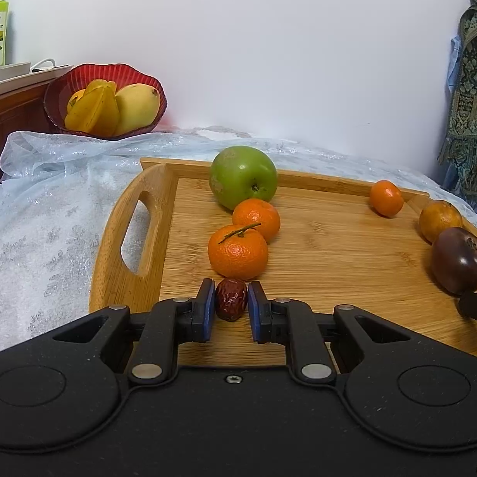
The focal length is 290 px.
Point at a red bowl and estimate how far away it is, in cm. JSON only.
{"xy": [65, 86], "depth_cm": 41.2}
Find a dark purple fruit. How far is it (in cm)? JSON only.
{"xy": [231, 294], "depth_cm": 15.6}
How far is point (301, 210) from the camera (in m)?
0.280
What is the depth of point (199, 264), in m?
0.199
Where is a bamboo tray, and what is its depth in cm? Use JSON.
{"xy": [334, 252], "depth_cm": 23.2}
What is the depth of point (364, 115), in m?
0.605
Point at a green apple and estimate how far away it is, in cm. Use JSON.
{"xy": [242, 173], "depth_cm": 23.0}
